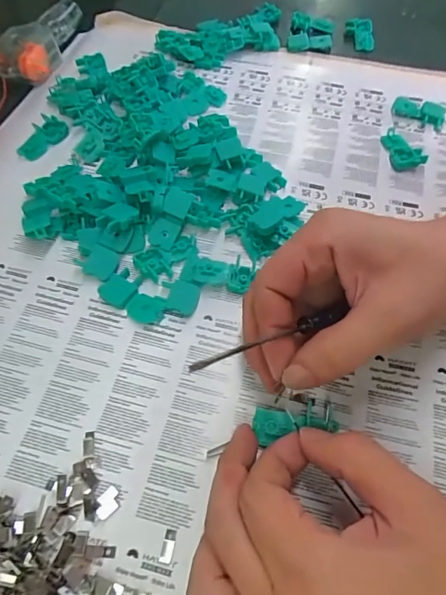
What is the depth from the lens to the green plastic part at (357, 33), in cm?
43.1
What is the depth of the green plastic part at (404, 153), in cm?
34.4
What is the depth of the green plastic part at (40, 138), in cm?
34.0
